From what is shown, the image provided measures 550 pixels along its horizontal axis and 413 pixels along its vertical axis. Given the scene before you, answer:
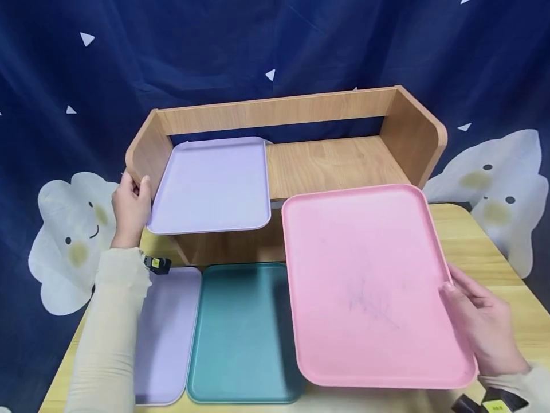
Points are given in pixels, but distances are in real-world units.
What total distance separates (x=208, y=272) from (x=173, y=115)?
1.375ft

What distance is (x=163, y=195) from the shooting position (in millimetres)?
500

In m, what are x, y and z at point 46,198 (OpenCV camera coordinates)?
(-0.481, -0.018, 0.522)

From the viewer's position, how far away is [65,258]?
0.561m

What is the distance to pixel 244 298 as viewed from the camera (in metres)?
0.620

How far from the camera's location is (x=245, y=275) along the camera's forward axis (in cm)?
66.8

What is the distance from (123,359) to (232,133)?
501 millimetres

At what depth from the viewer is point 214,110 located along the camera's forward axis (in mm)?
540

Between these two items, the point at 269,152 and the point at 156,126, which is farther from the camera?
the point at 269,152

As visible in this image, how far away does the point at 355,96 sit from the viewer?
54.6cm

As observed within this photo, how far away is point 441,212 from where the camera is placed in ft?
2.568

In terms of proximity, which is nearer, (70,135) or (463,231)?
(70,135)

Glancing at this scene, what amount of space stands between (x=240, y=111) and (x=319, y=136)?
0.195 meters

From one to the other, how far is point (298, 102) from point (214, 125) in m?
0.183

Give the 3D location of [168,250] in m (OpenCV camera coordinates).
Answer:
(-0.306, 0.141, 0.749)

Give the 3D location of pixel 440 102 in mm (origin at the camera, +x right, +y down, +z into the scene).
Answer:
(338, -239, 590)

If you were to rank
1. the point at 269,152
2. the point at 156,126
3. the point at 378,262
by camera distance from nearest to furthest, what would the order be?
the point at 378,262
the point at 156,126
the point at 269,152

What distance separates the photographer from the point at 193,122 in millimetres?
562

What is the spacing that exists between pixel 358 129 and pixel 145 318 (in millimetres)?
668

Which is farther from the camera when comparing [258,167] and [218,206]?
[258,167]

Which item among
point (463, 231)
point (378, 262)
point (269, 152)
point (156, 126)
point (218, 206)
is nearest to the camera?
point (378, 262)

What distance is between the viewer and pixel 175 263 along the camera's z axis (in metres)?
0.716

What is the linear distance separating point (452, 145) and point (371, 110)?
24.1 centimetres
